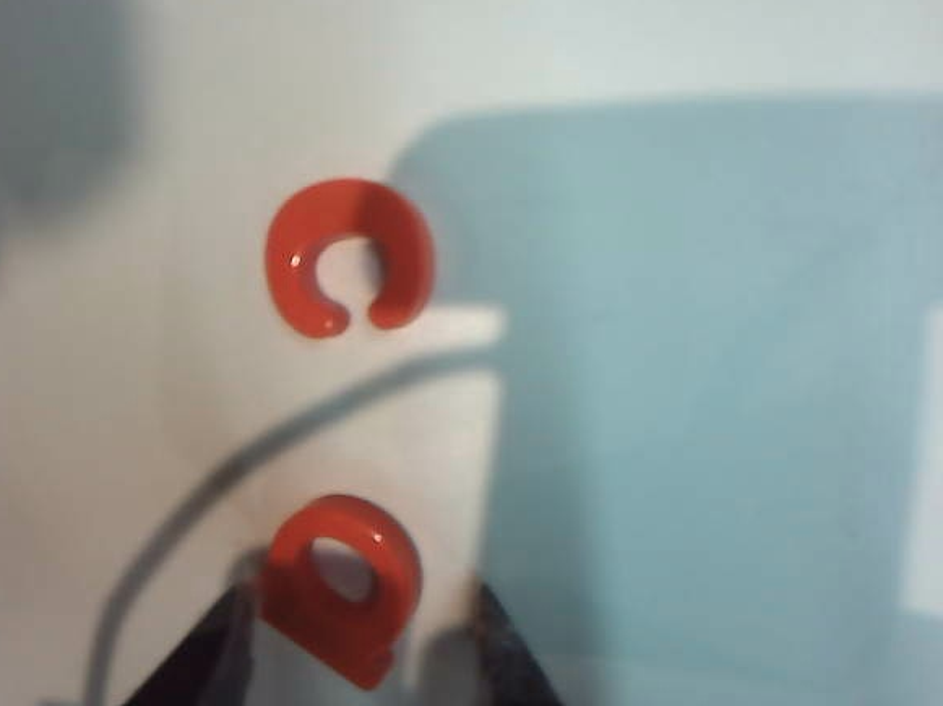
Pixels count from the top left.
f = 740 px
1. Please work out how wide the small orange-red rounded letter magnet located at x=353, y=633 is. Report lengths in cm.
2.2
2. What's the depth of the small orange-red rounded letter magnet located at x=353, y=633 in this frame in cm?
10.3
